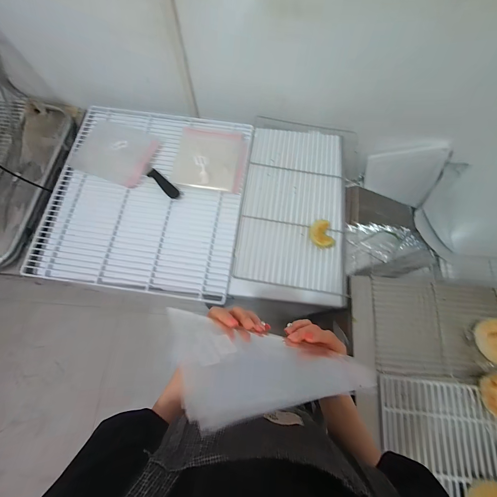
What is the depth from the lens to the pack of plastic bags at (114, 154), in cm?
76.4
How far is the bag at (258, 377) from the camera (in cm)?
28.4
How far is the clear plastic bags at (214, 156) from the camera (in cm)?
76.2
